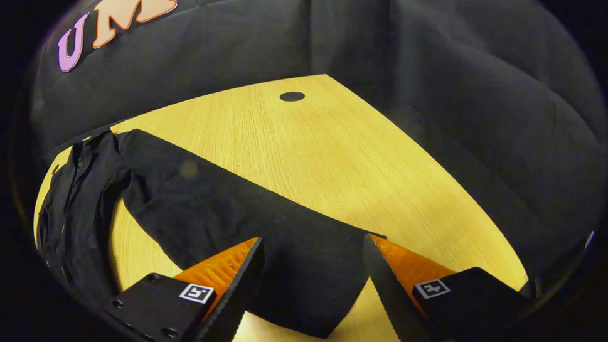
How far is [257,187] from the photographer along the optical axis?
19.4 cm

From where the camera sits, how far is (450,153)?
574 mm

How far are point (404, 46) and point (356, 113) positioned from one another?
0.485 m

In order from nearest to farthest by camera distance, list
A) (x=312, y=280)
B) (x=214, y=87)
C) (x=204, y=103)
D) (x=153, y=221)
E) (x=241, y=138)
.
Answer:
(x=312, y=280) < (x=153, y=221) < (x=241, y=138) < (x=204, y=103) < (x=214, y=87)

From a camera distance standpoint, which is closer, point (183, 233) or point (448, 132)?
point (183, 233)

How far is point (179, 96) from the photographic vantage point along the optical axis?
457mm

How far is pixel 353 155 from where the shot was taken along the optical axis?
0.717 ft

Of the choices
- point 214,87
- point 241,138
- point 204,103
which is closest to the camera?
point 241,138

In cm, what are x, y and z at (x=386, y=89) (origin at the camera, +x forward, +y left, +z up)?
(59.6, -27.2, 30.7)

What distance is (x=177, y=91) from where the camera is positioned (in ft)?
1.466

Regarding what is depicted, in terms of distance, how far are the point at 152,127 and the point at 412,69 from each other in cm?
74.9

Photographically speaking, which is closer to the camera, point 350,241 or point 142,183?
point 350,241

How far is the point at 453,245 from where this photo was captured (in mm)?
132

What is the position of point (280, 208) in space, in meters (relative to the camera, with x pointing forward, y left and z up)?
(0.177, 0.020, -0.037)

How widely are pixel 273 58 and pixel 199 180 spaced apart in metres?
0.414

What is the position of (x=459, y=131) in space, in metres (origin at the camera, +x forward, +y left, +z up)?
(0.514, -0.497, 0.145)

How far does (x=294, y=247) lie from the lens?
149 mm

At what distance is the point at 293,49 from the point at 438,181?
0.473 m

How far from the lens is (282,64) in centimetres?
46.2

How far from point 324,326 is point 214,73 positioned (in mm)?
582

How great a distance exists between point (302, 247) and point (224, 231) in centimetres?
6.9

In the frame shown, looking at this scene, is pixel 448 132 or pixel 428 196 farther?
pixel 448 132

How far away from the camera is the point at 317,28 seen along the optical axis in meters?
0.407
